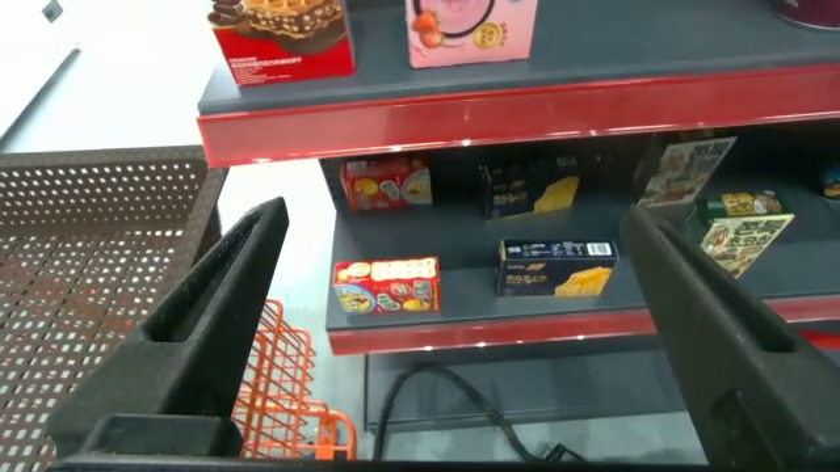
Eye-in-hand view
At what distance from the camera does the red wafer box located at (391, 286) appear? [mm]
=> 644 mm
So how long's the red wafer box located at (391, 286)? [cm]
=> 15.9 cm
